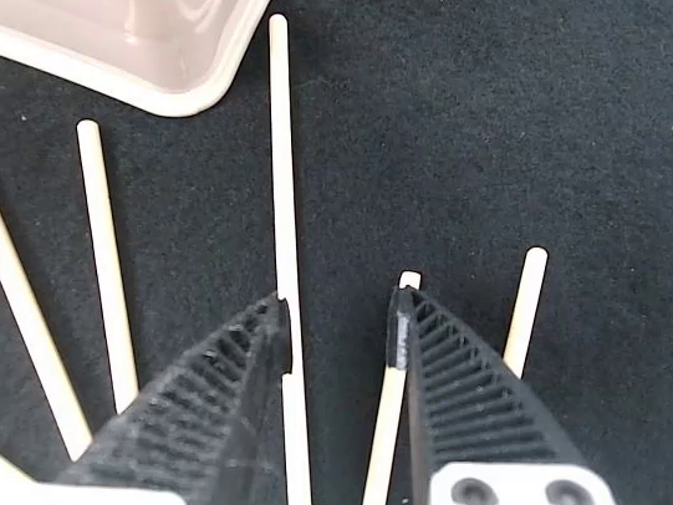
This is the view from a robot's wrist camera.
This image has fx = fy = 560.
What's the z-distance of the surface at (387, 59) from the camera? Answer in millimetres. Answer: Roughly 184 millimetres.
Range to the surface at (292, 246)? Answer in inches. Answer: Roughly 6.5 inches from the viewpoint.
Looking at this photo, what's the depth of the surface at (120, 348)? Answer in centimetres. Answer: The depth is 15.2 centimetres.
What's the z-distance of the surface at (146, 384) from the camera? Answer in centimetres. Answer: Approximately 15.1 centimetres.
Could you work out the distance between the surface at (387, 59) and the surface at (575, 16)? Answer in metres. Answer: About 0.069 metres apart.
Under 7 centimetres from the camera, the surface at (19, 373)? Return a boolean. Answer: False
